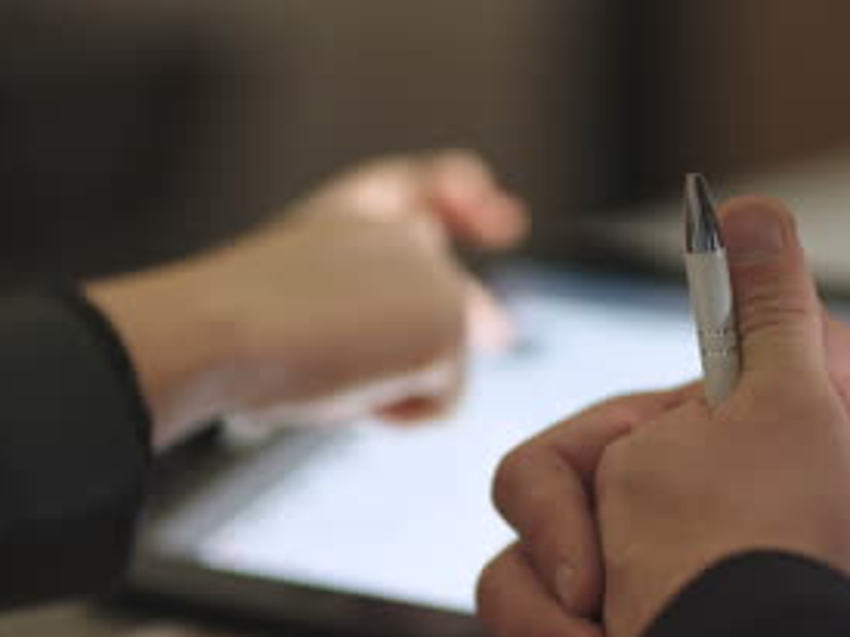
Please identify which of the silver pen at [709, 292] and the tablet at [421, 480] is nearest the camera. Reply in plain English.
The silver pen, it seems.
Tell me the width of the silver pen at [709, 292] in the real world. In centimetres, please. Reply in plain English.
It measures about 0.8 cm.
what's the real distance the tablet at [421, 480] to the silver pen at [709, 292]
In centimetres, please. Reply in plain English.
About 17.9 cm apart.
